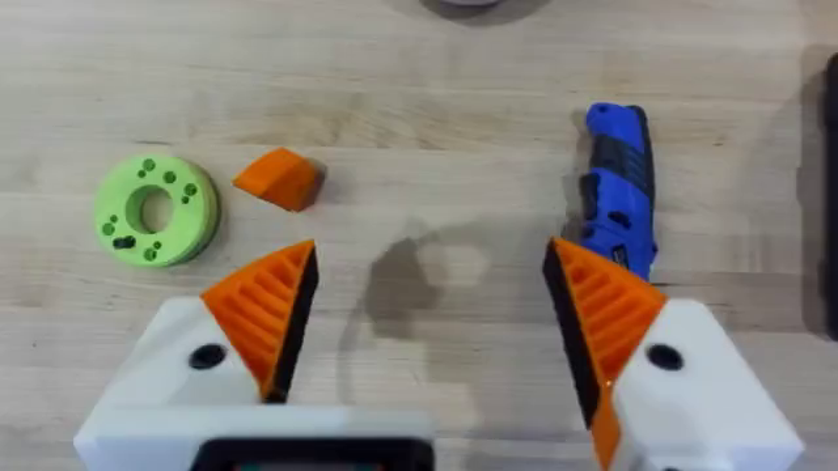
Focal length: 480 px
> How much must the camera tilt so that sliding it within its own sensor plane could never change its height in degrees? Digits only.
4
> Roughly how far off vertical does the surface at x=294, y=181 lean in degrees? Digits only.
2
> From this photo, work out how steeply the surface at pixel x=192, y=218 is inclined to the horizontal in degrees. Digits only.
2
